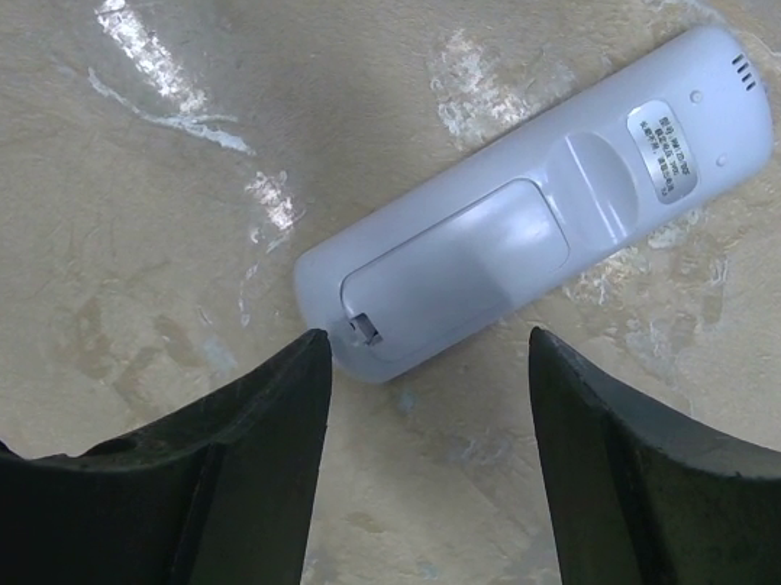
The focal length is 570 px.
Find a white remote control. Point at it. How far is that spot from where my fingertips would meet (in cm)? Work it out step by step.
Where the fingertips would meet: at (429, 341), depth: about 14.9 cm
White remote control: at (662, 136), depth: about 14.9 cm
Ahead = object depth - fingertip depth = 14.9 - 14.9 = 0.0 cm
Right of the fingertips: about 6.1 cm
Down from the fingertips: about -5.3 cm
Total distance = sqrt(ahead^2 + right^2 + down^2) = sqrt(0.0^2 + 6.1^2 + (-5.3)^2) = 8.1 cm
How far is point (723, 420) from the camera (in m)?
0.199
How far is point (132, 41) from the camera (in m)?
0.152
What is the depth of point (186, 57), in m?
0.154
